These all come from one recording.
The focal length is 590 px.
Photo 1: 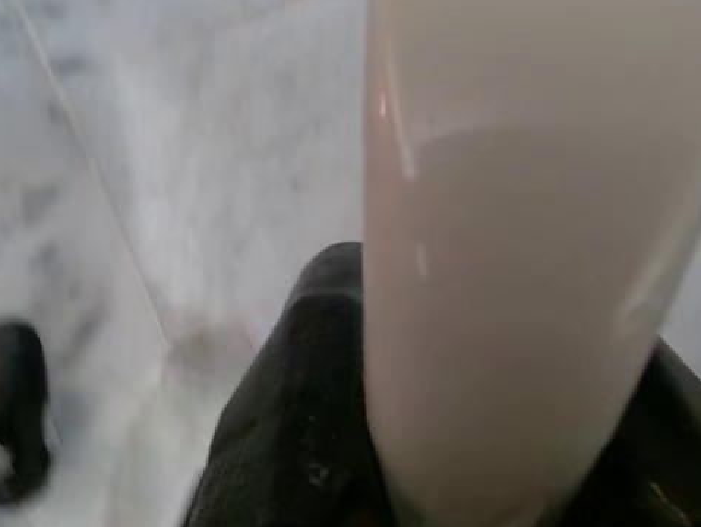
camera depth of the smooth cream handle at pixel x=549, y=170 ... 66 mm
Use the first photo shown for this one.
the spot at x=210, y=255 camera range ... 663 mm
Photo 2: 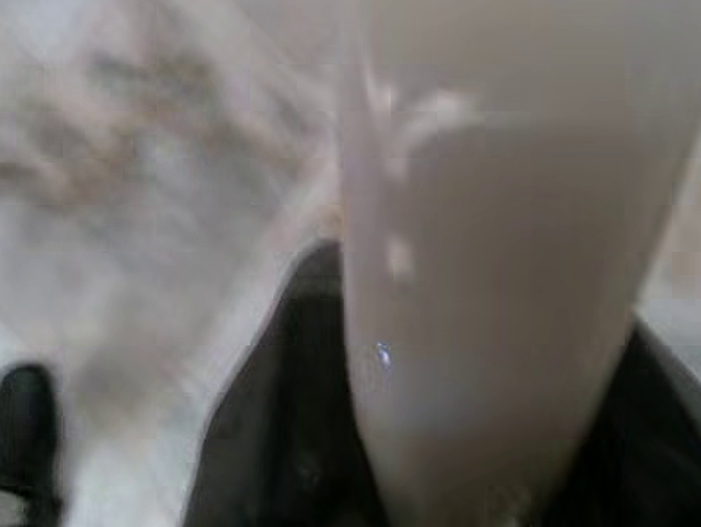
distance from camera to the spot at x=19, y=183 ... 651 mm
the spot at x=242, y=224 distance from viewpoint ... 662 mm
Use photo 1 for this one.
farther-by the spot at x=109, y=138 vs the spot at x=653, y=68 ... 596 mm
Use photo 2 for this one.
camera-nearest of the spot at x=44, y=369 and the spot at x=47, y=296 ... the spot at x=44, y=369
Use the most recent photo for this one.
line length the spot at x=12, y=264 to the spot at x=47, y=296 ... 53 mm
